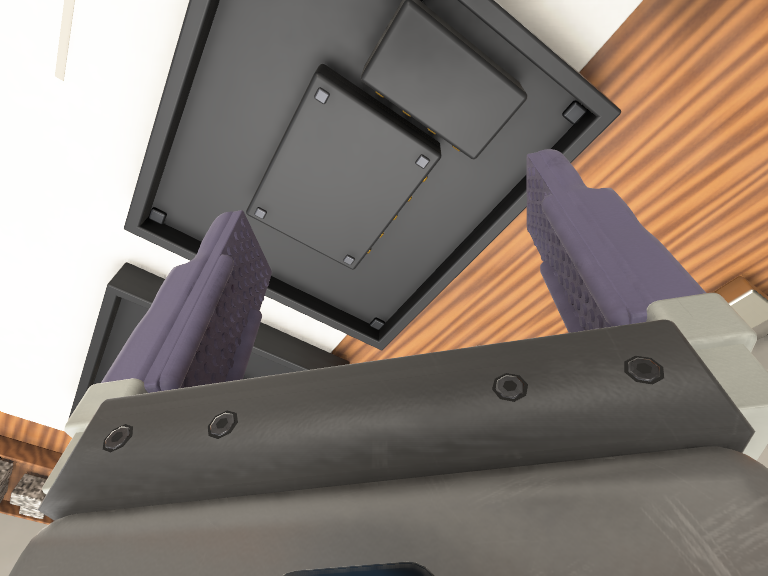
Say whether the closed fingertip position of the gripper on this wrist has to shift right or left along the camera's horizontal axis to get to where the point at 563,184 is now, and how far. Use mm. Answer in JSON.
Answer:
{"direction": "right", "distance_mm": 48}

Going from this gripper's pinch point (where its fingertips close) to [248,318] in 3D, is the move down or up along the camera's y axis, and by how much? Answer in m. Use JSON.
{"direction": "down", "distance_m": 0.034}

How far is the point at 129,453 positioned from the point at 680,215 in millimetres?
421

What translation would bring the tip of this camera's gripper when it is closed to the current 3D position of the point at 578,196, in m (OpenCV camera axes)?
(0.048, 0.001, -0.041)

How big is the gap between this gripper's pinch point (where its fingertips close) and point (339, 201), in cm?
17.1

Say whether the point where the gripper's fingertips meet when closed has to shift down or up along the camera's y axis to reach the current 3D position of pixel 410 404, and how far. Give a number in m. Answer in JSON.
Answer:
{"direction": "down", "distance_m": 0.041}

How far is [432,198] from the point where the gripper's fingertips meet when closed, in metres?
0.193

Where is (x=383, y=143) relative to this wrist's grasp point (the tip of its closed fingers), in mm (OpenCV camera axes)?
(-1, -71, 134)

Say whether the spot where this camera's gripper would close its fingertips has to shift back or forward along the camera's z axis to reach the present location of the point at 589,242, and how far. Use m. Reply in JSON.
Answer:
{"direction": "back", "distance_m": 0.054}

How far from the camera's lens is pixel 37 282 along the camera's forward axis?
441 millimetres

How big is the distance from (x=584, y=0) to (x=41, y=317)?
579mm

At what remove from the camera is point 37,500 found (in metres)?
0.706

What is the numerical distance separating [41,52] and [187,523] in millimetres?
376

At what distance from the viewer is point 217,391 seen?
7.2 cm

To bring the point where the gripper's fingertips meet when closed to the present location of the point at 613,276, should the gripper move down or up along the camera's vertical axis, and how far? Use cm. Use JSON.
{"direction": "down", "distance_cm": 2.2}

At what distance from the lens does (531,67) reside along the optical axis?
27.3 cm

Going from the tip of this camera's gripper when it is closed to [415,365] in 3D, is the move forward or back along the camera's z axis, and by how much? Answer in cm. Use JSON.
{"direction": "back", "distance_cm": 8.4}

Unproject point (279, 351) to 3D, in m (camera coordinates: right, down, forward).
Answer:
(-0.108, 0.066, 0.449)

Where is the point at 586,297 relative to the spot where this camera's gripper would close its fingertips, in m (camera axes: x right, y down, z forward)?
(0.046, 0.027, -0.051)

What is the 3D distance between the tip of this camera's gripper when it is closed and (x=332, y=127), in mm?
155
